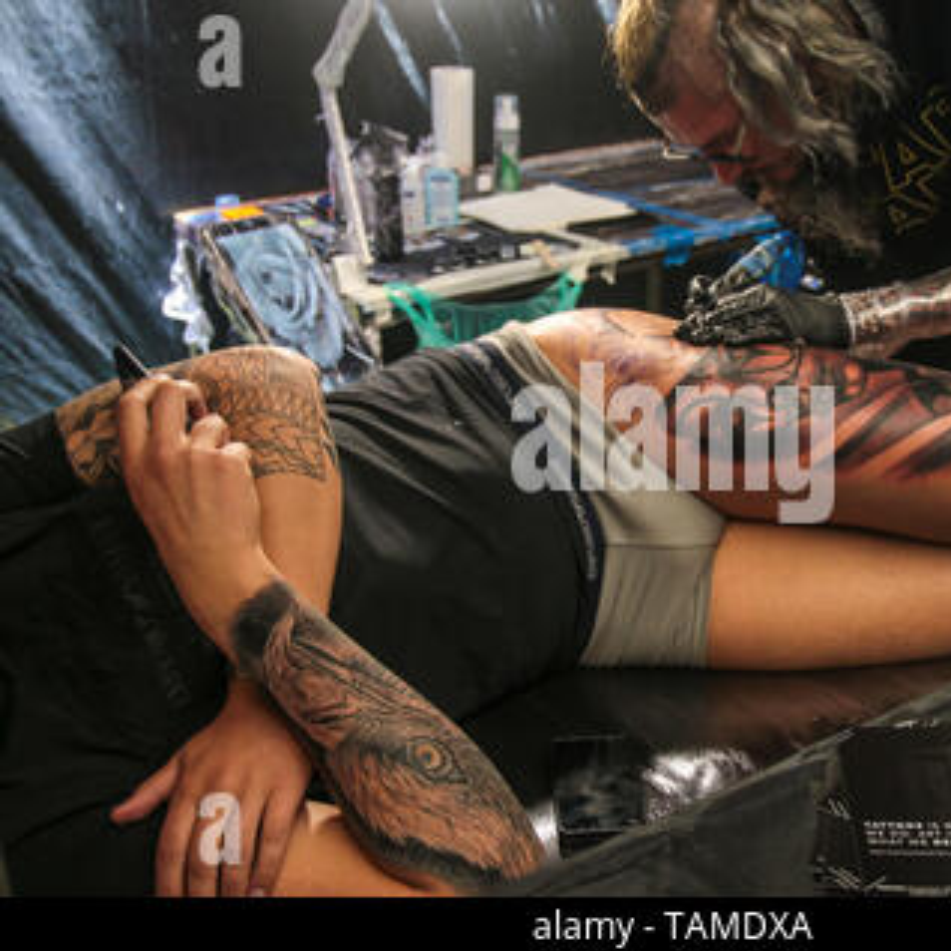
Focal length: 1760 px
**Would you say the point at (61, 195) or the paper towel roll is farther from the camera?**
The paper towel roll

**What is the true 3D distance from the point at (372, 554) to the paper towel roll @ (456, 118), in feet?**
4.9 ft

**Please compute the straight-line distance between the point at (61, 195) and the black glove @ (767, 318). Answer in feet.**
4.2 ft

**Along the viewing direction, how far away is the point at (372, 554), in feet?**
6.0 ft

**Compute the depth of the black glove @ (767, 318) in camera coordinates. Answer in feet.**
6.8 ft

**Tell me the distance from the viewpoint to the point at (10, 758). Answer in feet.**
5.4 ft

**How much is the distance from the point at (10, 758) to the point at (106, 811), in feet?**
0.3 ft

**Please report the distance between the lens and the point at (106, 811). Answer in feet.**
5.4 ft

